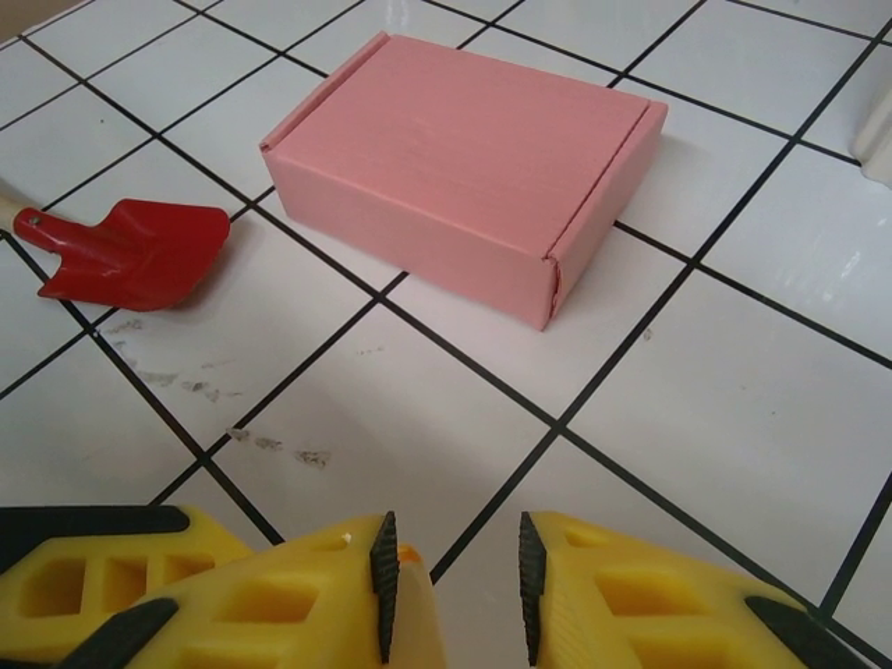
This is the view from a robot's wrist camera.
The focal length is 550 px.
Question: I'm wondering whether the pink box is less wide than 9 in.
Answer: yes

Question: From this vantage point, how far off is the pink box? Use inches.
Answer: 8.9 in

